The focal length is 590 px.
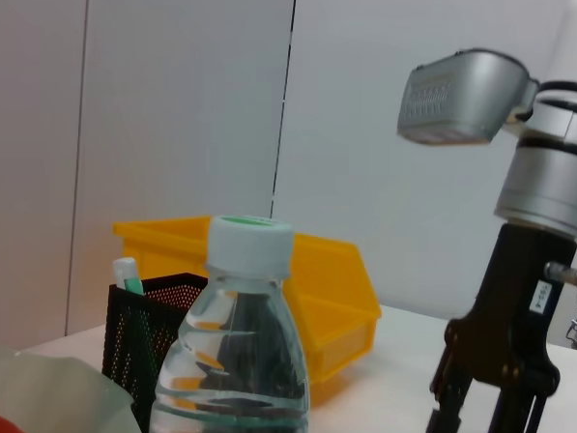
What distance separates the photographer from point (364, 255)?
883 mm

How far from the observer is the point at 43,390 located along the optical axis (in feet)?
1.209

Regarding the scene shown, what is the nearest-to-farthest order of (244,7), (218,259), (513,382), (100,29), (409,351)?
1. (218,259)
2. (513,382)
3. (100,29)
4. (409,351)
5. (244,7)

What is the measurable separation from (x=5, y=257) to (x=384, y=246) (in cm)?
52.9

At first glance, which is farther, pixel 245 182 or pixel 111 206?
pixel 245 182

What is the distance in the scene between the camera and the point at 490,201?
0.808 metres

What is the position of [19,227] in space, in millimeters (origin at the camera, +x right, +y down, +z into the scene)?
(-234, 10, 514)

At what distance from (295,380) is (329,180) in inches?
27.10

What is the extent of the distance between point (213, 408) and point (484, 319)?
207 millimetres

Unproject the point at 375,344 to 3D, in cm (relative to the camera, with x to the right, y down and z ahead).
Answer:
(9.9, 14.6, 67.3)

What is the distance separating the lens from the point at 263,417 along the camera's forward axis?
0.691 ft

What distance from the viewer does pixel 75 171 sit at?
1.842 feet

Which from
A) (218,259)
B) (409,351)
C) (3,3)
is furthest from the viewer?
(409,351)

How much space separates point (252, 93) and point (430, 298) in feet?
1.268

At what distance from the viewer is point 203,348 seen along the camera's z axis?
20.8cm

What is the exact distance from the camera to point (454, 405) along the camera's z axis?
382 millimetres

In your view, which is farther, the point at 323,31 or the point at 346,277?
the point at 323,31

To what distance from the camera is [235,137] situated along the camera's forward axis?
31.69 inches

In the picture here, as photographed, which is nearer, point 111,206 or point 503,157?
point 111,206

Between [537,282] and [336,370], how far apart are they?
0.670ft

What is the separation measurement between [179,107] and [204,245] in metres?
0.254

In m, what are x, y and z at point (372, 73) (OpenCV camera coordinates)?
(0.121, -0.206, 0.859)

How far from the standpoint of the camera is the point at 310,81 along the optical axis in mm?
897
